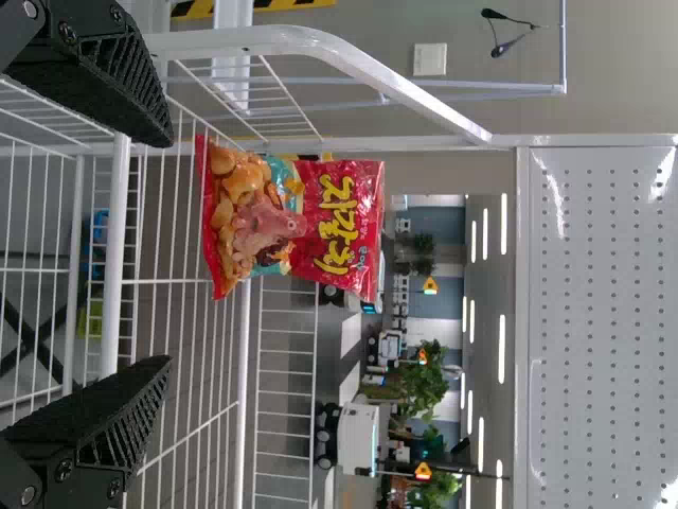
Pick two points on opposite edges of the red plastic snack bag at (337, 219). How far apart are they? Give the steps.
Actual size ≈ 14.8 cm
Endpoints: (335, 285), (339, 161)
Size in pixels = √((339 − 335)² + (285 − 161)²) = 124 px
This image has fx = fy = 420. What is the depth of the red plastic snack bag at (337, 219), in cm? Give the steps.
Distance from the camera = focal length × actual size / size in pixels = 420 × 14.8 / 124 = 50.1 cm
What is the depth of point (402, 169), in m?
1.77
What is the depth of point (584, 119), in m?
1.43
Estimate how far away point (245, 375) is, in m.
0.56
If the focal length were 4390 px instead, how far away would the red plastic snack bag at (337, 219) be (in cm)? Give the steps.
Distance from the camera = focal length × actual size / size in pixels = 4390 × 14.8 / 124 = 524.0 cm
